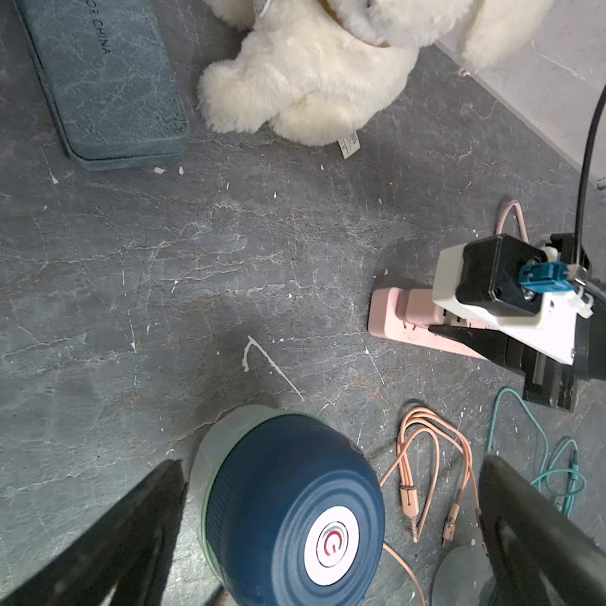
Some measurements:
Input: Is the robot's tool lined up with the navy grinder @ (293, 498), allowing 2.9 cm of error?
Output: No
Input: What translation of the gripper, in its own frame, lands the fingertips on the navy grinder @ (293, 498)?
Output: 1.6 cm to the left, then 5.3 cm down, then 3.0 cm forward
